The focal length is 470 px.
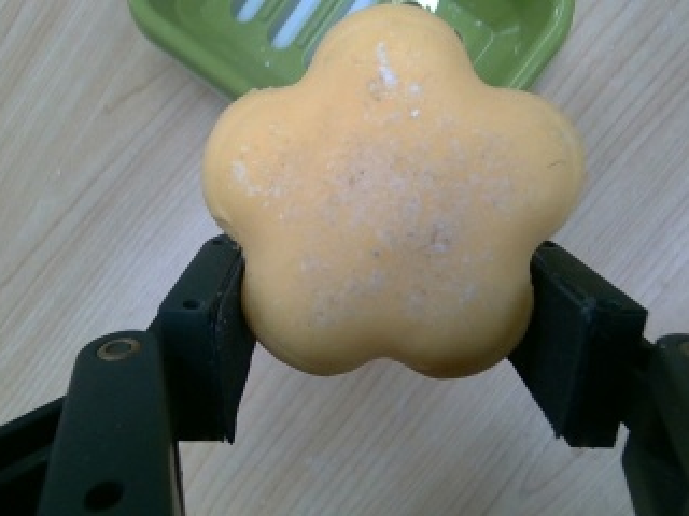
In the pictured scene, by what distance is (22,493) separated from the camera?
6.1 centimetres

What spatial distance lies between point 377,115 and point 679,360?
0.057m

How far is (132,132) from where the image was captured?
18.7cm

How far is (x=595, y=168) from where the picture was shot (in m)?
0.178

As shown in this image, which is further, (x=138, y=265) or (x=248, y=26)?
(x=138, y=265)

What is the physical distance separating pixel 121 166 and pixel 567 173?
17.1 centimetres

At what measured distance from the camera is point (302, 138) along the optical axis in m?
0.077

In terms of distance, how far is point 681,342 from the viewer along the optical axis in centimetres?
7.1

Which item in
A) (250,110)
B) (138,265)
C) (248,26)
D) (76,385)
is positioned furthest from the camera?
(138,265)

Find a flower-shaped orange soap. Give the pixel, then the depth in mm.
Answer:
(395, 192), 75 mm

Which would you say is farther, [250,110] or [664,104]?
[664,104]

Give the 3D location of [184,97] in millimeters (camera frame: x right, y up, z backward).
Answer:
(-64, 64, -185)

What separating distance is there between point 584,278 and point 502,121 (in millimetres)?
30

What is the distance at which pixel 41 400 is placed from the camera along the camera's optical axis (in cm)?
19.7

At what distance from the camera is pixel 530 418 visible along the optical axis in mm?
184

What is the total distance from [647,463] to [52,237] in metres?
0.211

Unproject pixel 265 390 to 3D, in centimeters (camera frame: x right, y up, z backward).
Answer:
(-3.2, -5.4, -18.9)

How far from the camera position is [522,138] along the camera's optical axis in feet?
0.247
